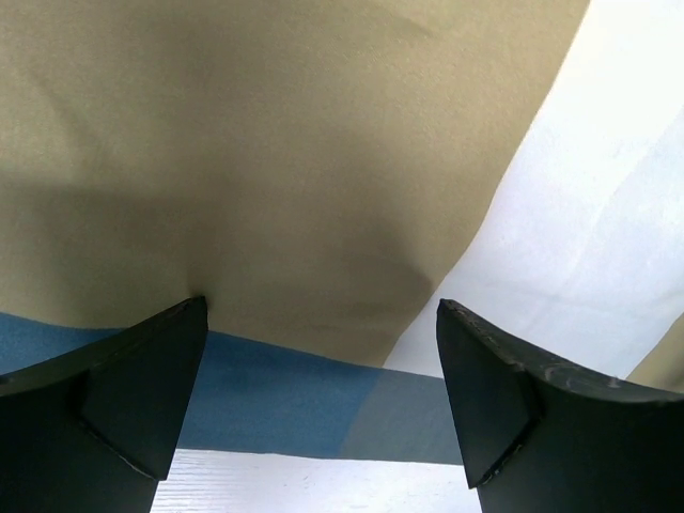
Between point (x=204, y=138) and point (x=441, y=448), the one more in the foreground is point (x=204, y=138).
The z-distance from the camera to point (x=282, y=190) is thirteen centimetres.
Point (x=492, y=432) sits nine centimetres from the camera.
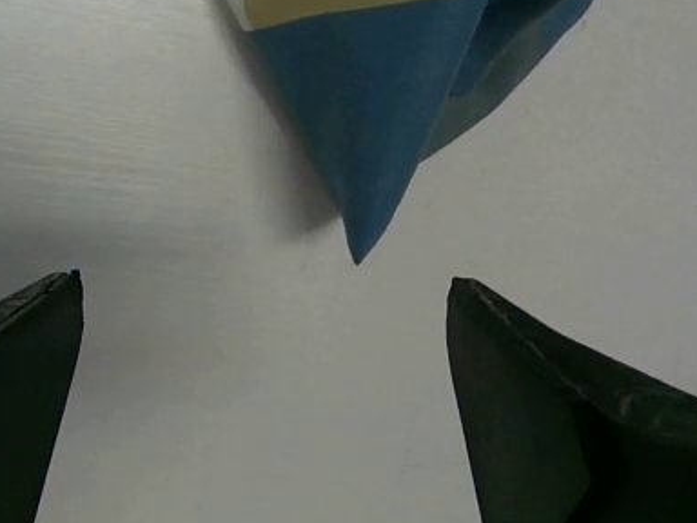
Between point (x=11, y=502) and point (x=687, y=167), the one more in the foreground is point (x=11, y=502).
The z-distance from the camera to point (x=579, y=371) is ten centimetres.
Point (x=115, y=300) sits twenty-nine centimetres from the camera.
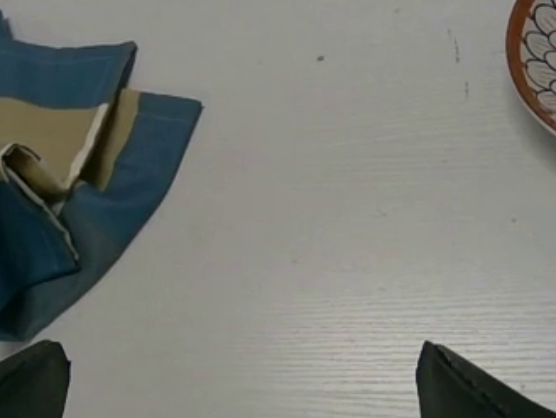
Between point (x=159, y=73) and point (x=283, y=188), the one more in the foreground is point (x=283, y=188).
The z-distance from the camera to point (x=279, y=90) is fifty-seven centimetres.
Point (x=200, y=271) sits fifty-two centimetres from the camera.
